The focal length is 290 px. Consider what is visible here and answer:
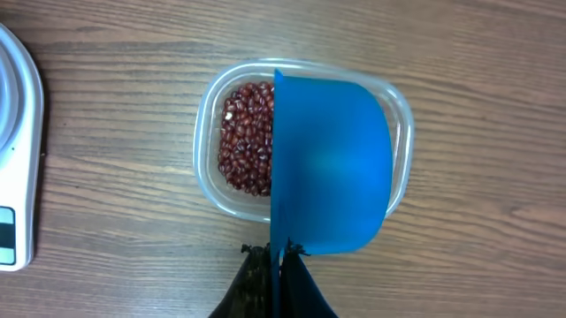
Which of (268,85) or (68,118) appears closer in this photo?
(268,85)

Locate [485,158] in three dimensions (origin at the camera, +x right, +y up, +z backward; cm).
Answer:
(21.7, -0.1, -30.0)

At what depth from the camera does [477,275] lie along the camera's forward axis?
0.311m

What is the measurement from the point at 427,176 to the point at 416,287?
0.397 ft

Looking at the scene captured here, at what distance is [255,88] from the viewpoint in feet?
0.738

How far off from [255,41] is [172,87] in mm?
88

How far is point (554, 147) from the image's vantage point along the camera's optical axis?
0.307 metres

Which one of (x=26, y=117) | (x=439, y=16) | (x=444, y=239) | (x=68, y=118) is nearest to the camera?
(x=26, y=117)

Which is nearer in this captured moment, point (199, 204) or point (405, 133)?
point (405, 133)

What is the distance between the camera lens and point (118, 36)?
0.257 meters

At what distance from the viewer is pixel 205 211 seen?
0.913ft

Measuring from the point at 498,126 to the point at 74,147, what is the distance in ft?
1.381

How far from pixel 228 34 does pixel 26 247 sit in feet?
0.866

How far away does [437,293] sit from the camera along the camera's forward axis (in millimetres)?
309

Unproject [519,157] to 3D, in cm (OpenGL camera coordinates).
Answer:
(25.6, 0.0, -30.4)

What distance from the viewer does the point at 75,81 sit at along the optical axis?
0.257 m

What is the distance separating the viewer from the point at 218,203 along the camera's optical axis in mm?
204

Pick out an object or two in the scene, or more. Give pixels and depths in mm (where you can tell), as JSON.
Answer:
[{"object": "clear plastic tub", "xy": [209, 105]}, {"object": "small blue scoop", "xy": [332, 159]}, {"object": "red-brown beans", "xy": [248, 140], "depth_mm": 227}]
